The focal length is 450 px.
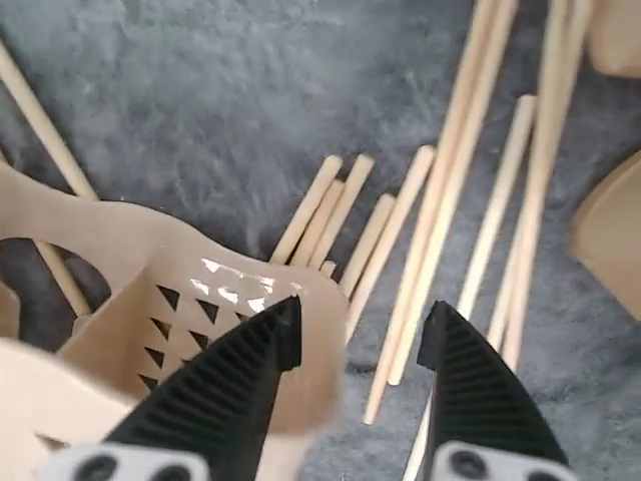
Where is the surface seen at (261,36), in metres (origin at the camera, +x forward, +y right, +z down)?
(0.145, -0.022, -0.066)

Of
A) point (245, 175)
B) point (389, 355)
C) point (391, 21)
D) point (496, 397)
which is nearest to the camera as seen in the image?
point (496, 397)

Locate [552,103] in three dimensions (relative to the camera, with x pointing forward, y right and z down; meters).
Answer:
(0.150, 0.073, -0.045)

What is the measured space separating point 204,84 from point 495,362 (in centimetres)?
12.3

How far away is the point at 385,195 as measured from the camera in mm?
162

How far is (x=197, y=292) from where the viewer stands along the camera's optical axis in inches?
7.21

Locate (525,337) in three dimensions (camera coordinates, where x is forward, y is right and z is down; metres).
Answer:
(0.188, 0.081, 0.040)

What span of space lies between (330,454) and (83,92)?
0.613 ft

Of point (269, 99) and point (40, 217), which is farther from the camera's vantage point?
point (40, 217)

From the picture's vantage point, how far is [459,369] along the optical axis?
0.10 meters

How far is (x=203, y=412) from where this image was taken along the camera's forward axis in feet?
0.29

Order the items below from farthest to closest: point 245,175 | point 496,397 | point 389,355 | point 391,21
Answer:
point 389,355 → point 245,175 → point 391,21 → point 496,397

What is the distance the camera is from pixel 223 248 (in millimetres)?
175

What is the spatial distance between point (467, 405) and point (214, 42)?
0.13m

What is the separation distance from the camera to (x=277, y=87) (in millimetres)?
151

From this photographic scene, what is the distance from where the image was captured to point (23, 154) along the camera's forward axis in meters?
0.16

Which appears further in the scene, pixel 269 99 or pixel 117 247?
pixel 117 247

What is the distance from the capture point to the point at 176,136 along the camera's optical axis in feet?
0.52

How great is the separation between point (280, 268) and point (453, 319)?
0.08 metres

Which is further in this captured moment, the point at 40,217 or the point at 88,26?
the point at 40,217

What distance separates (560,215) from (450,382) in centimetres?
9.8

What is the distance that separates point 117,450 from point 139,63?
123mm

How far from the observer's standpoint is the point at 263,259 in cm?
17.7
